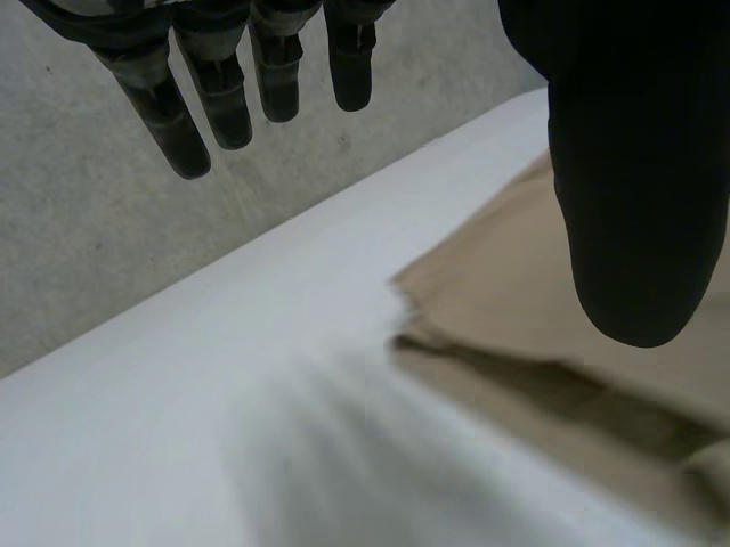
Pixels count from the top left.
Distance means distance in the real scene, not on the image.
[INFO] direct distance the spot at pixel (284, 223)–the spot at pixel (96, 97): 0.31 m.
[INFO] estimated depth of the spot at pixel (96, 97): 0.59 m.
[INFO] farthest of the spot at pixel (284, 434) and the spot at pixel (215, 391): The spot at pixel (215, 391).
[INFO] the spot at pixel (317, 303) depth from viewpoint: 0.42 m.
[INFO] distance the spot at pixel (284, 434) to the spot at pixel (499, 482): 0.13 m.
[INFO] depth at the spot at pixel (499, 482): 0.19 m.
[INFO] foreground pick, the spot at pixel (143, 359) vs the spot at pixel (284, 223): The spot at pixel (143, 359).
